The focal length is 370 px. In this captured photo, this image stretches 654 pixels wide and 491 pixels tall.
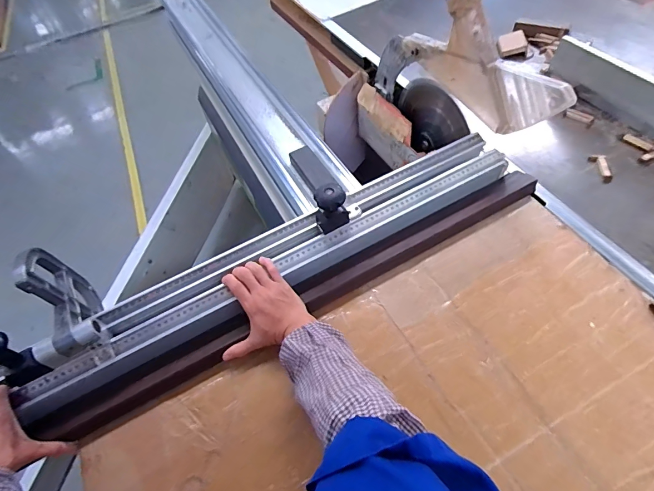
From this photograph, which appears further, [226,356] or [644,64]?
[644,64]

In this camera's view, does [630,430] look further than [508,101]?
No

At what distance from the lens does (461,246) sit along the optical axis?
63.0cm

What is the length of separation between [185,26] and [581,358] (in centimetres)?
176.9

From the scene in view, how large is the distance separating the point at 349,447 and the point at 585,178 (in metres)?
0.695

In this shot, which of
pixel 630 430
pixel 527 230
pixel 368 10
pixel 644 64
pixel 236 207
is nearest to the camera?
pixel 630 430

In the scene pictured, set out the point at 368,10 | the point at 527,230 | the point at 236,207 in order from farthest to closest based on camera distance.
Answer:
the point at 236,207 > the point at 368,10 > the point at 527,230

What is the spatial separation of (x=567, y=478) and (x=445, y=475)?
282 millimetres

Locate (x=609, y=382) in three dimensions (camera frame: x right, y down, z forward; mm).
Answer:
(383, 185, 504)

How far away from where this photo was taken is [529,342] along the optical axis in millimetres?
540

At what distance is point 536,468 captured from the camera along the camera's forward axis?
18.12 inches

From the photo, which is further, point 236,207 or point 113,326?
point 236,207

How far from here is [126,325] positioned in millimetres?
554

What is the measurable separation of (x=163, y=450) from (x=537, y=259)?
24.80 inches

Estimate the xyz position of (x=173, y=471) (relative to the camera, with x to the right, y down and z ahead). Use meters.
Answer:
(-0.201, 0.296, 0.487)

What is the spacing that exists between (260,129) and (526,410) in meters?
0.891

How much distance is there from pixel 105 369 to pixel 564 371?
25.50 inches

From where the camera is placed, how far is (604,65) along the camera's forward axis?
0.774 m

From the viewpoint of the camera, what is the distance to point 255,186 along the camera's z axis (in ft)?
3.936

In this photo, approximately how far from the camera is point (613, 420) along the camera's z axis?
480 millimetres

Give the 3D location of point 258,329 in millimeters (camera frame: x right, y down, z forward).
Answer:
(-100, 123, 545)

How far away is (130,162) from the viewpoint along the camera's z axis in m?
2.030

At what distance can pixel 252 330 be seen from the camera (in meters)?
0.548
